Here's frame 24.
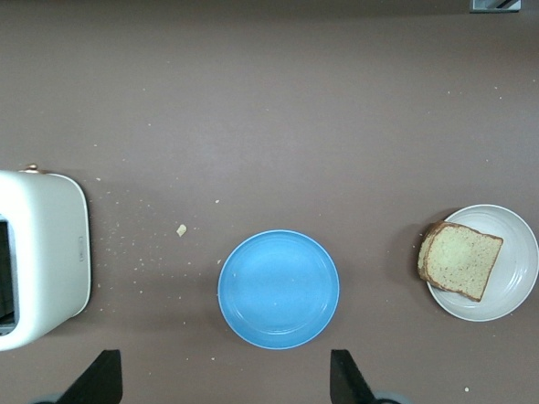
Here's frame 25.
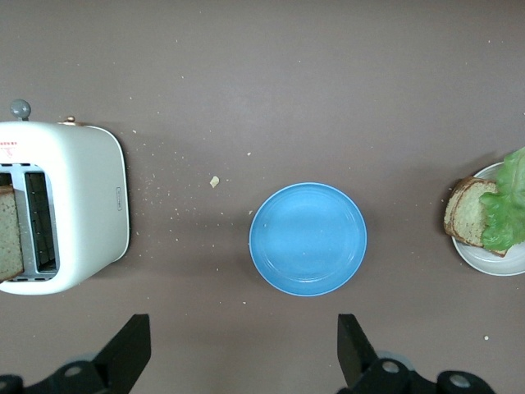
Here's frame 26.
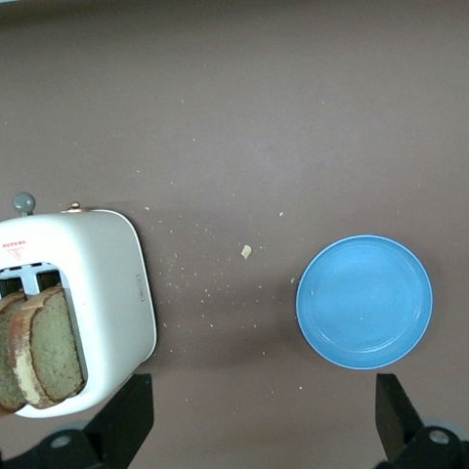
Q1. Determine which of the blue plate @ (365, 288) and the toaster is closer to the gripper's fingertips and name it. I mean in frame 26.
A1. the toaster

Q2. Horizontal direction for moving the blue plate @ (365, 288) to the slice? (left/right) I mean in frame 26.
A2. left

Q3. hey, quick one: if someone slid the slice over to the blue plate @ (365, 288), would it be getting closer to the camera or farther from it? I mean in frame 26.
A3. farther

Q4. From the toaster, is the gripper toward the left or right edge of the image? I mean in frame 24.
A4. right

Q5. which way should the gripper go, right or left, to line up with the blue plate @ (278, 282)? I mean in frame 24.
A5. right

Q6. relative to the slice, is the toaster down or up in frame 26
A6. up

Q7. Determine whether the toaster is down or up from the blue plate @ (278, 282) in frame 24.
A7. up

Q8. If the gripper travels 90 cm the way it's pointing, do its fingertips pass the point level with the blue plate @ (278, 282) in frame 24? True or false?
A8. true

